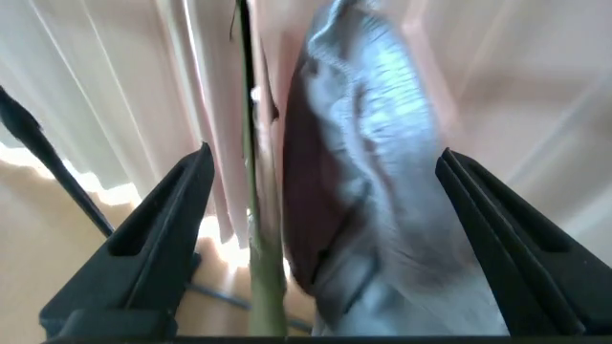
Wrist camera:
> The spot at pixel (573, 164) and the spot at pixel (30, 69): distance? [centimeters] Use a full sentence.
The direct distance between the spot at pixel (573, 164) and the spot at pixel (30, 69) works out to 118.4 cm.
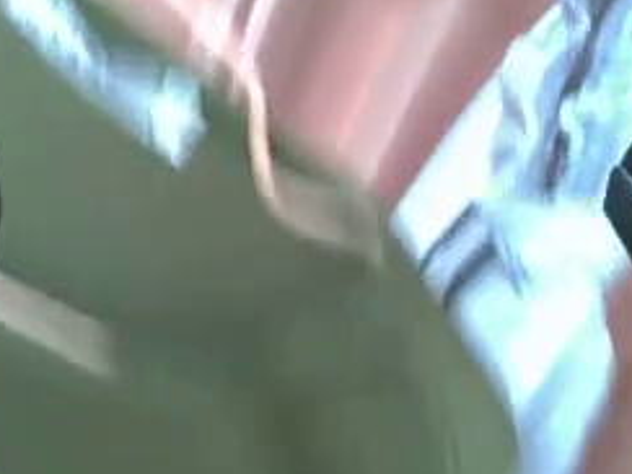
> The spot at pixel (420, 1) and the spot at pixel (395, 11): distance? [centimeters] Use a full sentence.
The direct distance between the spot at pixel (420, 1) and the spot at pixel (395, 11) works out to 2.7 cm.
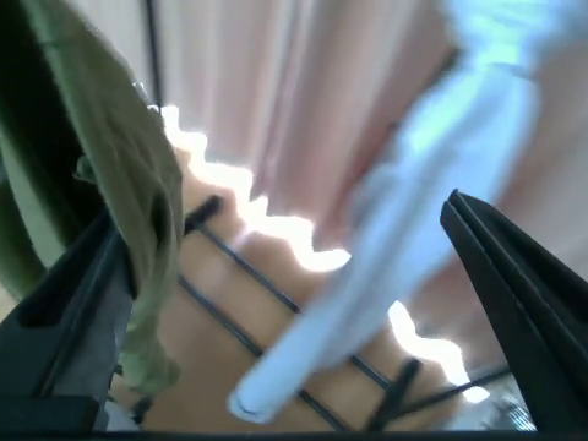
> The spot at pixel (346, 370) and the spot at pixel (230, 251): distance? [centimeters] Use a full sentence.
The direct distance between the spot at pixel (346, 370) and the spot at pixel (230, 251) works out to 43.7 cm.
